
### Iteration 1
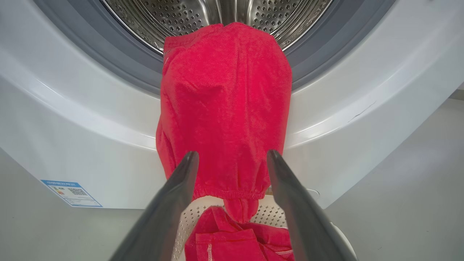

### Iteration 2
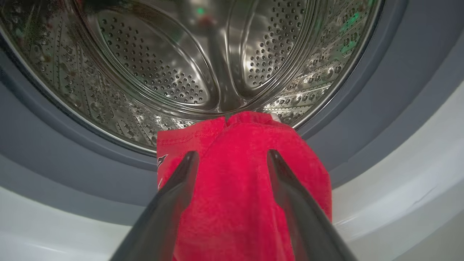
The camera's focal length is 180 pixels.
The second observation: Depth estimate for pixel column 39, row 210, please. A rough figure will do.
It's roughly 12 centimeters from the lens.

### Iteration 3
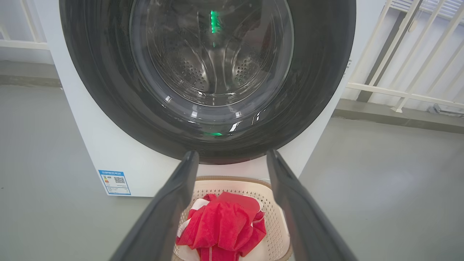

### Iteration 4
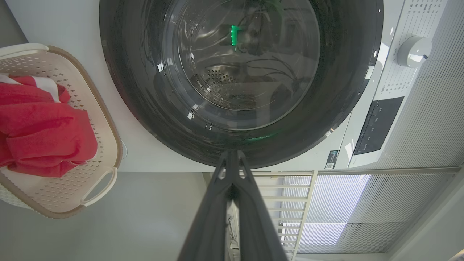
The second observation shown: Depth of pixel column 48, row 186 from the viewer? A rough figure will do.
Roughly 13 centimeters.
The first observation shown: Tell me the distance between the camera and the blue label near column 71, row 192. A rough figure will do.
35 centimeters, roughly.
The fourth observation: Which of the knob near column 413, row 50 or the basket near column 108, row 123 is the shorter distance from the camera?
The knob is in front.
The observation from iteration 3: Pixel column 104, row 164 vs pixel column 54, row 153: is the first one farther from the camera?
No
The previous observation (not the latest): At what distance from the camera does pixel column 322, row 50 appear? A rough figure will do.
Depth: 31 centimeters.
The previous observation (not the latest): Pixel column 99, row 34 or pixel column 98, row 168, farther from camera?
It would be pixel column 98, row 168.
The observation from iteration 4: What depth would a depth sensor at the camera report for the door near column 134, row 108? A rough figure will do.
37 centimeters.
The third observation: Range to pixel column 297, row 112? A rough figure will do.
Close to 37 centimeters.
